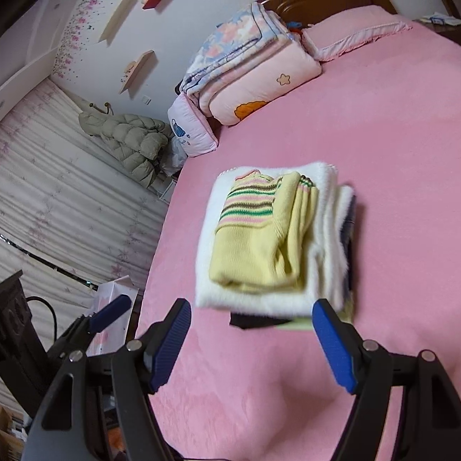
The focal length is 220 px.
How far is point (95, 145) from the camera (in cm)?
147.6
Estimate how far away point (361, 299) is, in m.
0.334
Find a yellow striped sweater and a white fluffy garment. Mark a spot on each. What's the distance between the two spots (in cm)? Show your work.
Yellow striped sweater: pixel (258, 245), depth ≈ 29.4 cm
White fluffy garment: pixel (325, 248), depth ≈ 29.3 cm
Difference across the image ≈ 9.6 cm
Depth difference = 29.4 - 29.3 = 0.1 cm
Distance = √(difference across the image² + depth difference²) = √(9.6² + 0.1²) = 9.6 cm
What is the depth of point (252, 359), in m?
0.424
